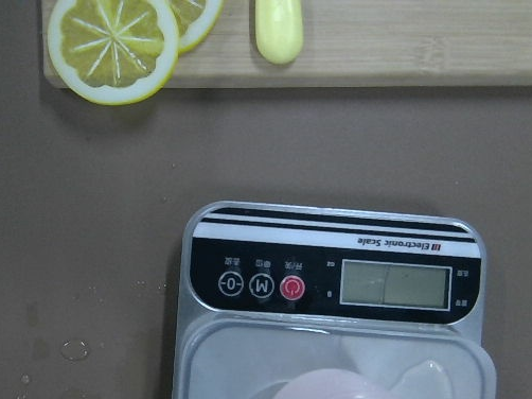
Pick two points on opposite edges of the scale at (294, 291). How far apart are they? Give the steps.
Real span: about 14.5 cm
Edge pixels: (176, 353), (494, 375)
Apparent span = sqrt((494 - 176)^2 + (375 - 353)^2) = 319 px
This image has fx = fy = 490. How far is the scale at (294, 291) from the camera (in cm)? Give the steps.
Distance = focal length * real span / apparent span = 490 * 14.5 / 319 = 22.3 cm
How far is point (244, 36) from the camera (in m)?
0.232
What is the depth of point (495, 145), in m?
0.261
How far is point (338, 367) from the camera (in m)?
0.219
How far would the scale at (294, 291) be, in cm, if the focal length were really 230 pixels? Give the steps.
Distance = focal length * real span / apparent span = 230 * 14.5 / 319 = 10.5 cm
